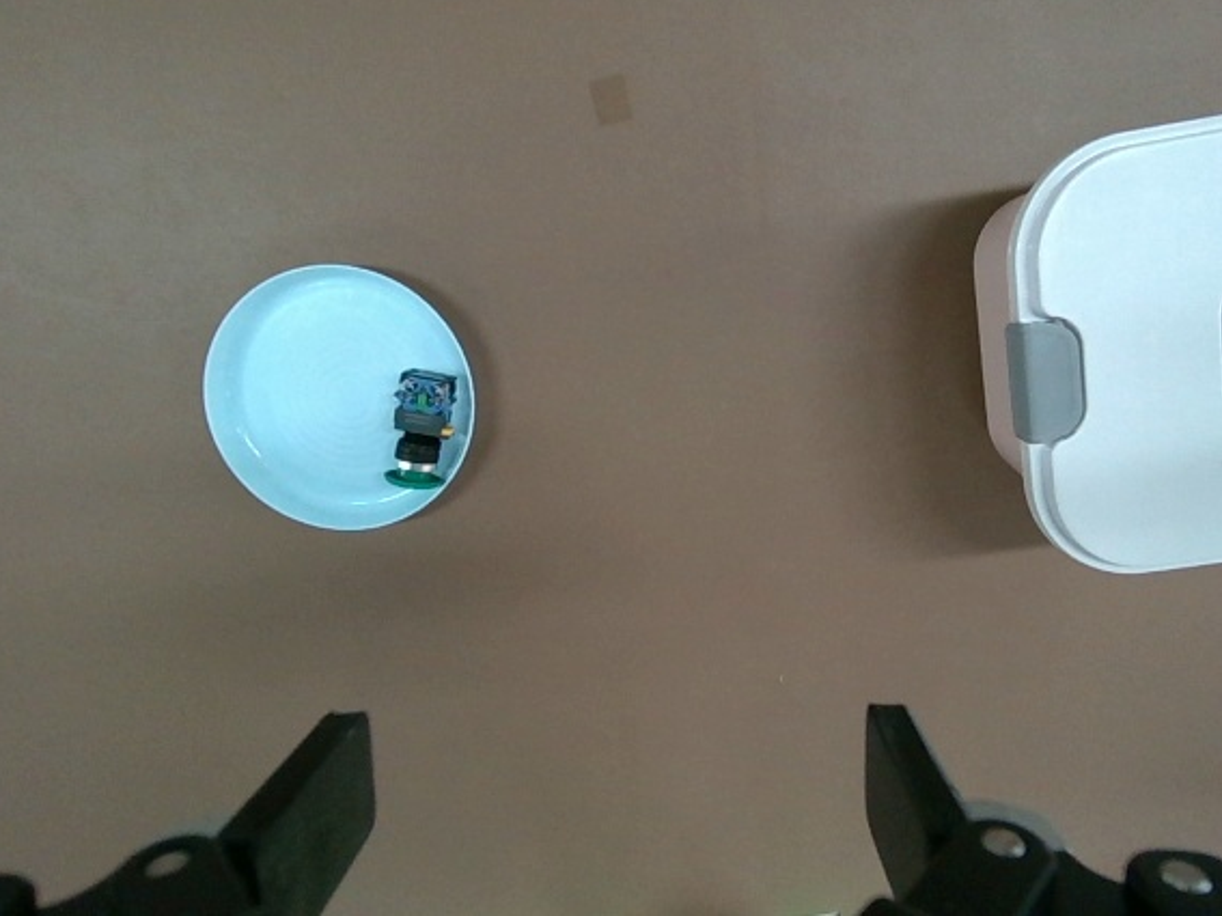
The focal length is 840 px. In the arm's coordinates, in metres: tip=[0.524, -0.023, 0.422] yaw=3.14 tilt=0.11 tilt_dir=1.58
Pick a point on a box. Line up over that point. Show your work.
Box: pixel (1188, 358)
Spot straight below the gripper: (661, 374)
Offset right in the image: about 0.278 m
Offset up in the image: about 0.027 m
Image right, in the arm's axes = (cos(yaw), sin(yaw)) = (cos(3.14), sin(3.14)) = (-1.000, 0.002)
Image up, in the arm's axes = (-sin(yaw), cos(yaw)) = (-0.002, -1.000)
Move = offset right * image right + offset up * image up = 0.278 * (-1.000, 0.002) + 0.027 * (-0.002, -1.000) = (-0.278, -0.026) m
Target = tip + move = (0.524, -0.023) + (-0.278, -0.026) = (0.246, -0.049) m
Length of the move = sqrt((-0.278)^2 + (-0.026)^2) = 0.279 m
Lined up before the move (within 0.02 m)? 0.279 >= 0.02, so no
